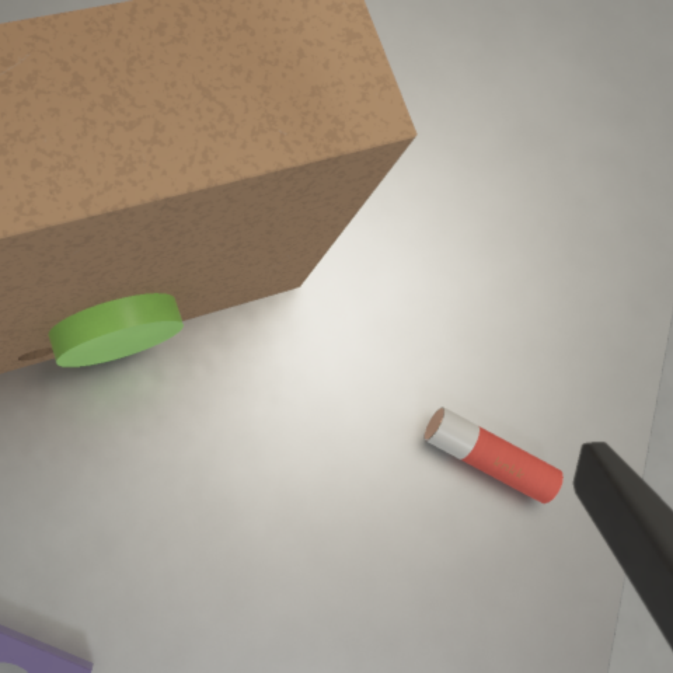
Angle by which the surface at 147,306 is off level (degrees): 29
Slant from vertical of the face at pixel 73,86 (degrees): 90
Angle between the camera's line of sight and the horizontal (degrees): 70
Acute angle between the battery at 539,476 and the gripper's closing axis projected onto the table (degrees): 27
